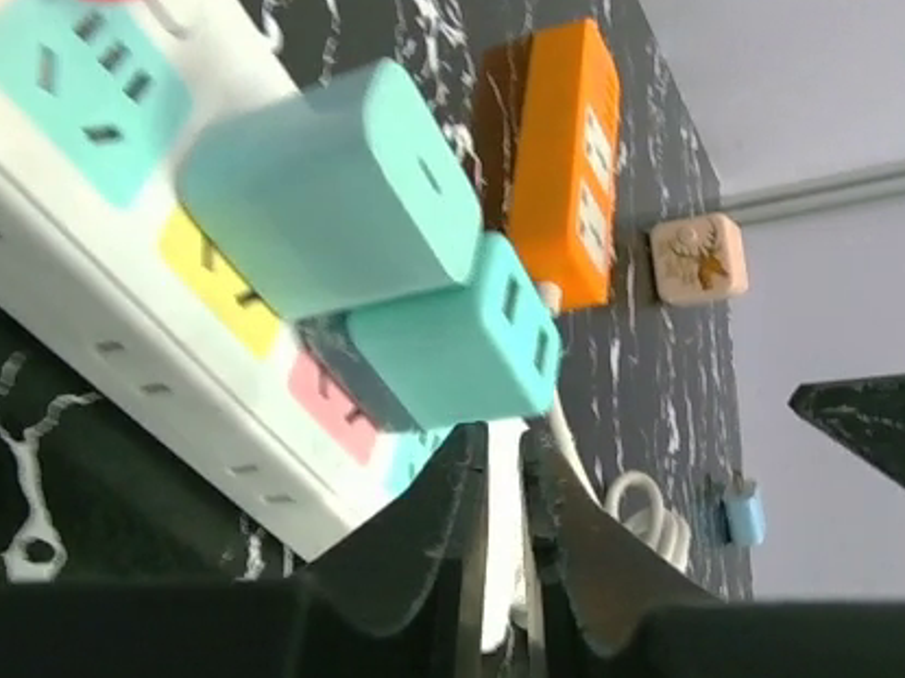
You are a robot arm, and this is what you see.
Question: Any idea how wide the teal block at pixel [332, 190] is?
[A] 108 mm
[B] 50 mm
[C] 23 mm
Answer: B

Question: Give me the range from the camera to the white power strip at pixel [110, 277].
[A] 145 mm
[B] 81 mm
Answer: A

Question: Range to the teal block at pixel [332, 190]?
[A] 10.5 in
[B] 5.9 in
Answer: B

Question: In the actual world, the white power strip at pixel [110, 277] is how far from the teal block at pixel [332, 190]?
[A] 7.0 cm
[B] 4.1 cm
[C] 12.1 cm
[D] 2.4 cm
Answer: B

